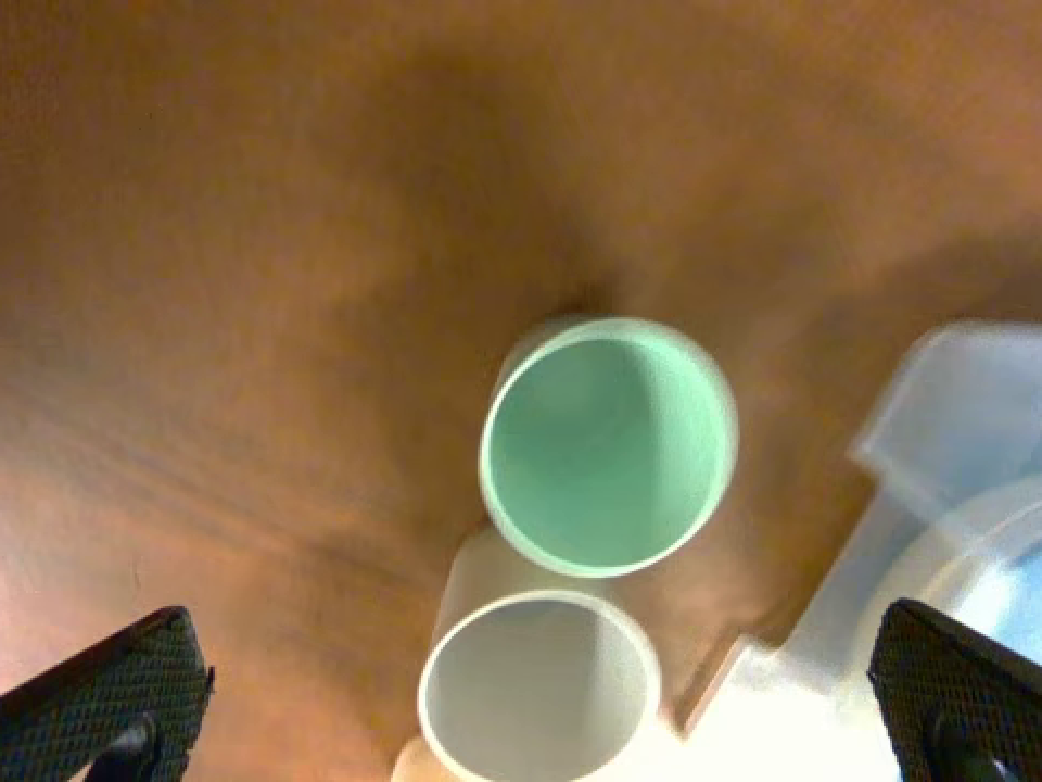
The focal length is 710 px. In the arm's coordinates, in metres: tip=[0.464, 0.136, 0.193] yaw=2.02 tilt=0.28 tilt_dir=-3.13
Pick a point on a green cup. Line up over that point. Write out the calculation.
Green cup: pixel (608, 444)
Spot straight below the gripper: (485, 378)
Offset right in the image ≈ 0.051 m
Offset up in the image ≈ -0.028 m
Image right, in the arm's axes = (cos(yaw), sin(yaw)) = (cos(2.02), sin(2.02)) = (-0.434, 0.901)
Image up, in the arm's axes = (-sin(yaw), cos(yaw)) = (-0.901, -0.434)
Move = offset right × image right + offset up × image up = 0.051 × (-0.434, 0.901) + (-0.028) × (-0.901, -0.434) = (0.003, 0.058) m
Goal = tip + move = (0.464, 0.136) + (0.003, 0.058) = (0.467, 0.194) m
Length of the move = √(0.003² + 0.058²) = 0.058 m
Already lined up (within 0.02 m)? 0.058 ≥ 0.02, so no
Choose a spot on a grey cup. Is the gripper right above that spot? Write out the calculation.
Grey cup: pixel (543, 694)
Spot straight below the gripper: (485, 378)
Offset right in the image ≈ 0.020 m
Offset up in the image ≈ -0.116 m
Image right, in the arm's axes = (cos(yaw), sin(yaw)) = (cos(2.02), sin(2.02)) = (-0.434, 0.901)
Image up, in the arm's axes = (-sin(yaw), cos(yaw)) = (-0.901, -0.434)
Move = offset right × image right + offset up × image up = 0.020 × (-0.434, 0.901) + (-0.116) × (-0.901, -0.434) = (0.096, 0.068) m
Goal = tip + move = (0.464, 0.136) + (0.096, 0.068) = (0.560, 0.204) m
Length of the move = √(0.096² + 0.068²) = 0.118 m
Lined up (within 0.02 m)? 0.118 ≥ 0.02, so no
